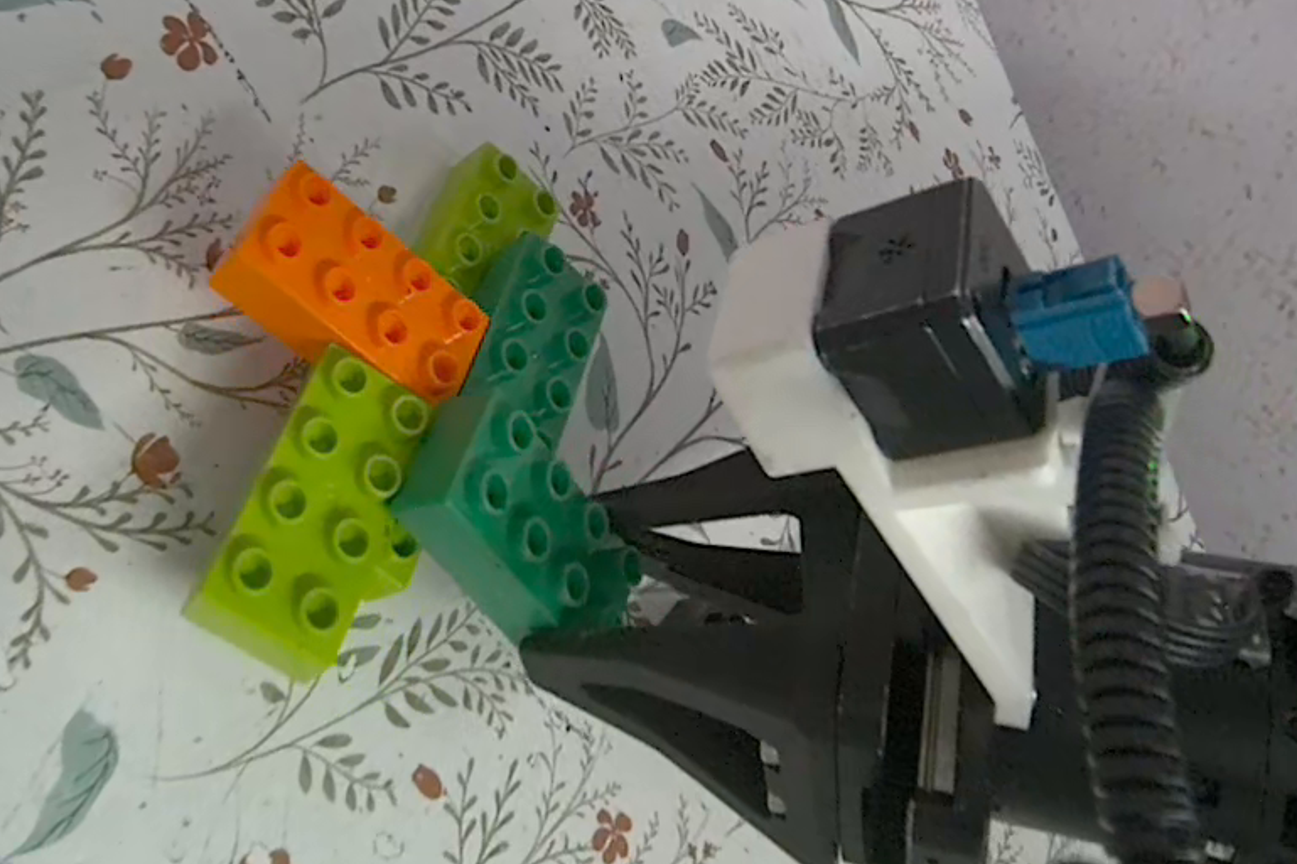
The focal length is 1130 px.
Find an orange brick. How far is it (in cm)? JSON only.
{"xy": [322, 277], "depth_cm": 27.9}
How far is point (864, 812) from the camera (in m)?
0.216
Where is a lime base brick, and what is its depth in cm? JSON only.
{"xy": [322, 552], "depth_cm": 26.0}
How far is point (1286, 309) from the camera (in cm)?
61.5
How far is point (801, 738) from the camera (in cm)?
22.4
